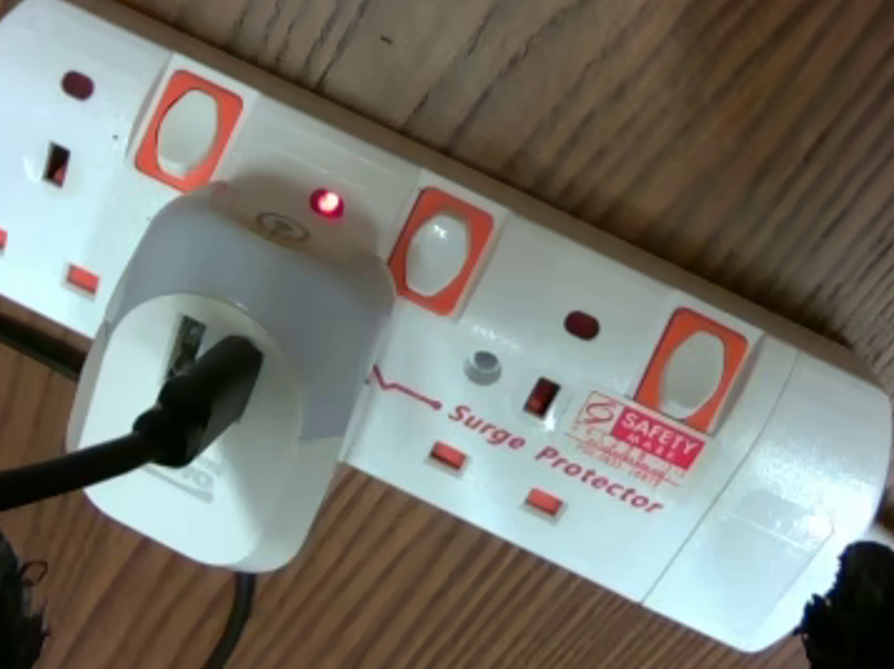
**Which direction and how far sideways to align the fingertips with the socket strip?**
Right by 31 mm

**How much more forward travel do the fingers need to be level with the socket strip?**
61 mm

